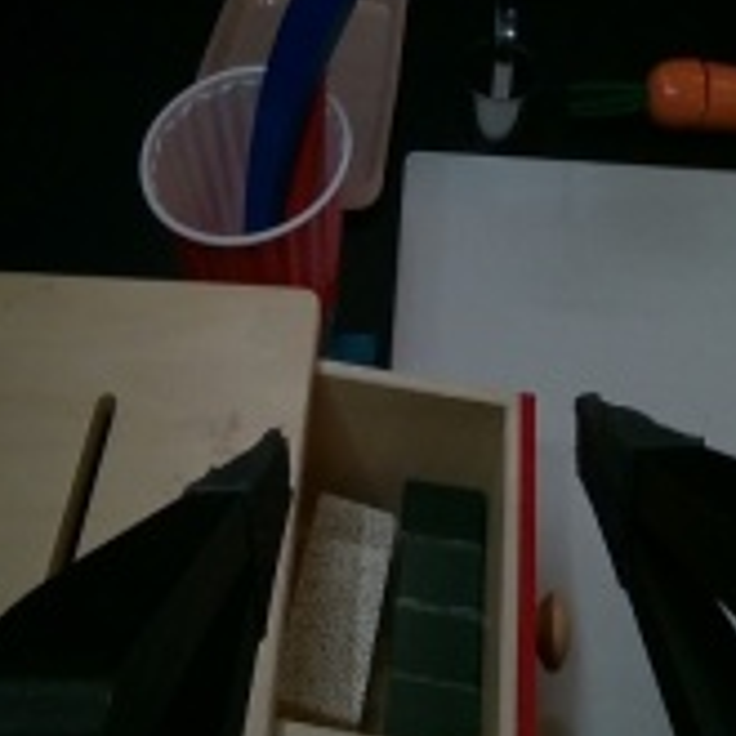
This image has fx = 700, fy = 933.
Which has the larger depth value, the point at (229, 176) or the point at (109, 327)? Answer: the point at (229, 176)
Along the viewing direction, how far away is the point at (515, 666), in centimeters? Answer: 22.8 cm
Say the depth of the carrot at (698, 91). (Unit: centimeters) Answer: 47.0 cm
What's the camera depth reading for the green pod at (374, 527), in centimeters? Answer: no green pod visible
